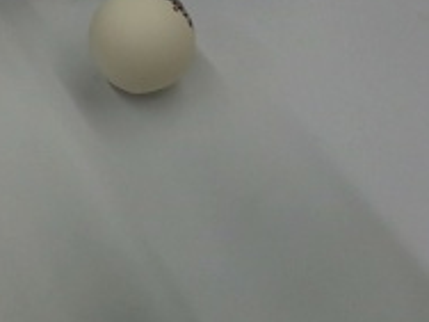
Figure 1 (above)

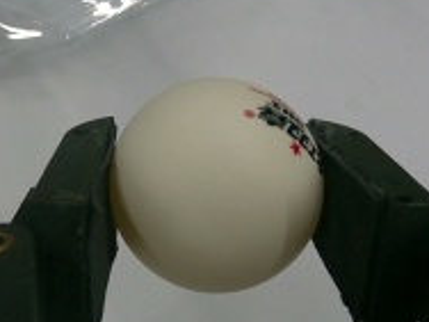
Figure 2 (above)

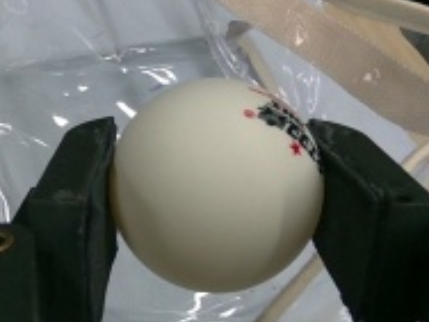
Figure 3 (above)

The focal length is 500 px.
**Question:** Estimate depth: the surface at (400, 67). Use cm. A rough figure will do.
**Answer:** 22 centimeters

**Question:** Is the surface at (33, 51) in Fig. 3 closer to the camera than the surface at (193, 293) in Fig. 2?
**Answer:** no

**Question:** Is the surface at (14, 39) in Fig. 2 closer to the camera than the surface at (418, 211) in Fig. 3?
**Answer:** no

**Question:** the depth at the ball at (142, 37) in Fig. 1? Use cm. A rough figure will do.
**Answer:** 17 centimeters

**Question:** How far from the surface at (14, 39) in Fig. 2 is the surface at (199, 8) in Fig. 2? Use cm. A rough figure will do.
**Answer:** 10 centimeters

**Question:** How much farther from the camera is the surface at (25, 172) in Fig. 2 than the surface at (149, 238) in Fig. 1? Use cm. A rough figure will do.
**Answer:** 4 centimeters

